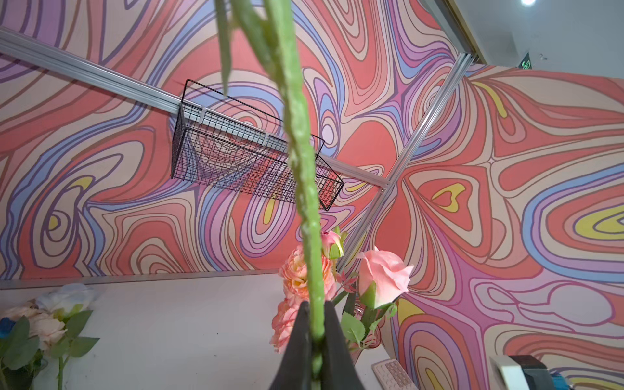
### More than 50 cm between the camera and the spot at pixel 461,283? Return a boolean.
true

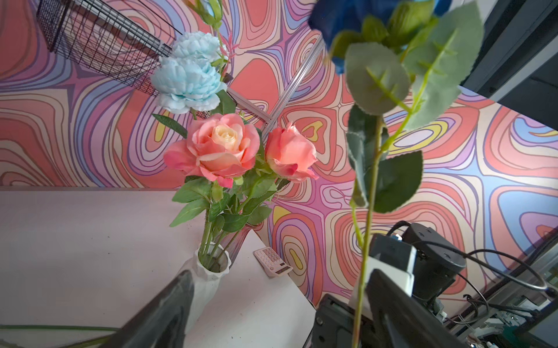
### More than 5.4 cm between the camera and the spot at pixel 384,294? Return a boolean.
true

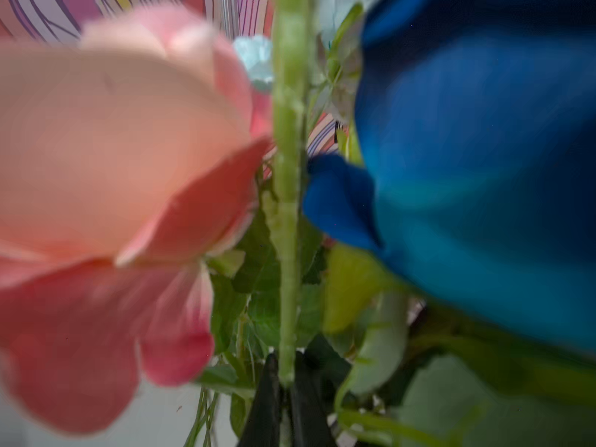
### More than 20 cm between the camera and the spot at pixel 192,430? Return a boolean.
true

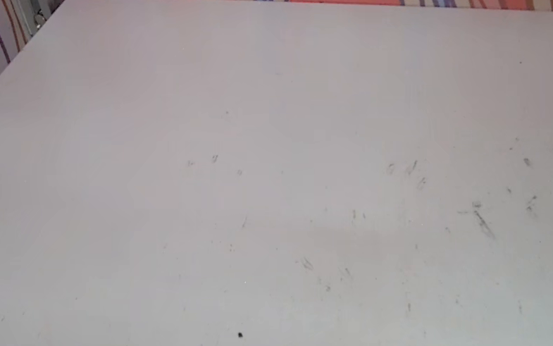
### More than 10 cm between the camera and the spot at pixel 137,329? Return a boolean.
true

